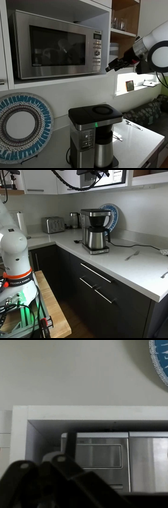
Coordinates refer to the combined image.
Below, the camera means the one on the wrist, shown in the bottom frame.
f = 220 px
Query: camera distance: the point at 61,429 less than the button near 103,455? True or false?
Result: false
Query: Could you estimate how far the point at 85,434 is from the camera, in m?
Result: The camera is 0.285 metres from the point at 85,434.
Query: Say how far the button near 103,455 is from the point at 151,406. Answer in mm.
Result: They're about 88 millimetres apart.
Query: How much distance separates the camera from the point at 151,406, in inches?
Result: I'd estimate 11.2 inches.
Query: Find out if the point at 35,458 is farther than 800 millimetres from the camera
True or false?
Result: false
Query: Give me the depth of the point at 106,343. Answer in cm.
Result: Roughly 72.2 centimetres from the viewpoint.
